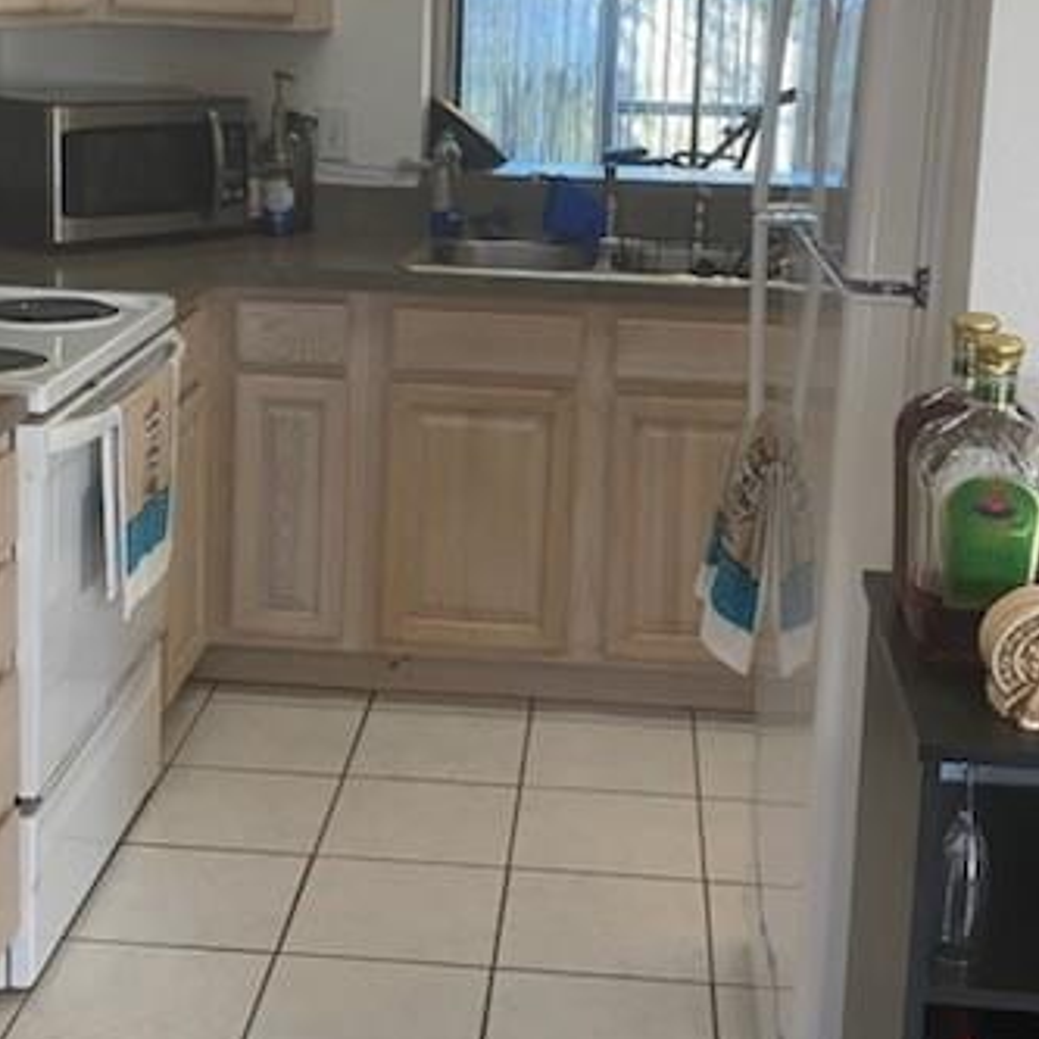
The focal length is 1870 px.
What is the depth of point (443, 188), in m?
4.262
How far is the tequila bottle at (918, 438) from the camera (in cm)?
167.2
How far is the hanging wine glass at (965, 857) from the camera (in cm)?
159.1
